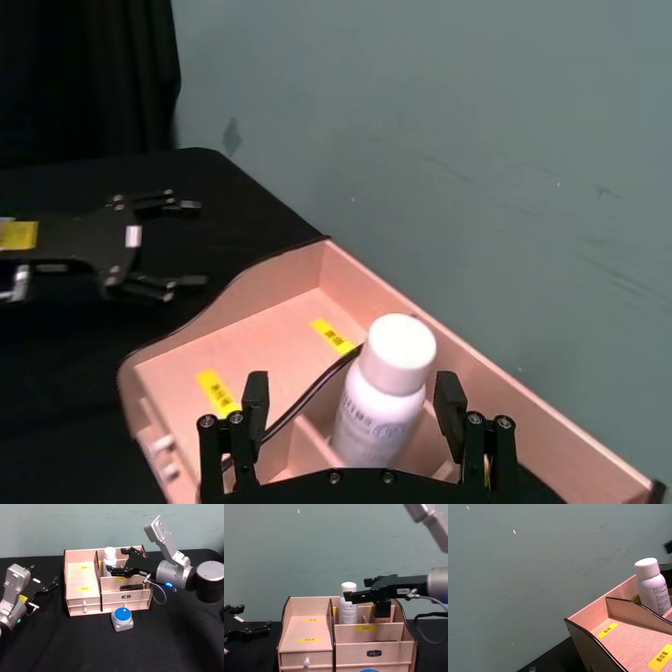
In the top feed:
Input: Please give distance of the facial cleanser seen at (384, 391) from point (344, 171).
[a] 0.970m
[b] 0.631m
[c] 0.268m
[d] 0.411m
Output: d
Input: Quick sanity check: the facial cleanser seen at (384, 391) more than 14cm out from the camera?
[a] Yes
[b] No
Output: a
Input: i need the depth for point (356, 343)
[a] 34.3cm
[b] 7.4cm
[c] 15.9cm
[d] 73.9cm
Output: a
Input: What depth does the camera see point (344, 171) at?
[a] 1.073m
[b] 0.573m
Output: b
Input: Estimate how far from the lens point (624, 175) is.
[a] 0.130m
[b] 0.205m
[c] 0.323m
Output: c
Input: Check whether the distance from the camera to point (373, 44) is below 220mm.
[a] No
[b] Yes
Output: a
